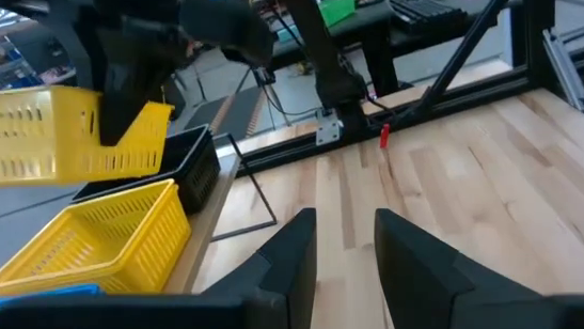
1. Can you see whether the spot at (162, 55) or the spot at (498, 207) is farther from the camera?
The spot at (498, 207).
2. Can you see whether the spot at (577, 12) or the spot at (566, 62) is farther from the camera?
The spot at (577, 12).
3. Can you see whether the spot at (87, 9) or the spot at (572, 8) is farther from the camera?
The spot at (572, 8).
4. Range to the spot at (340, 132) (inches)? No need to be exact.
About 28 inches.
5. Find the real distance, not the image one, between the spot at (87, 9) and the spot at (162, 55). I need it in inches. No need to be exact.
About 2 inches.
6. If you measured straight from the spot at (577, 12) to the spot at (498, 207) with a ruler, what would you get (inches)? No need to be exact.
About 129 inches.
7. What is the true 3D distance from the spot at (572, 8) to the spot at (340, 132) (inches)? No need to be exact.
About 128 inches.
